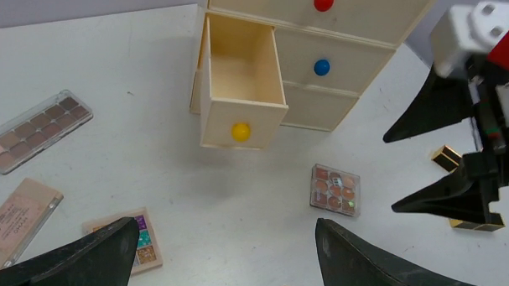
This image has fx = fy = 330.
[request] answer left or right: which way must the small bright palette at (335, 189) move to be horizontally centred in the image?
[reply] Left
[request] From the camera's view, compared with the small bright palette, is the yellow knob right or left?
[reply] Left
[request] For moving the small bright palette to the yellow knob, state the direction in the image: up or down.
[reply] Up
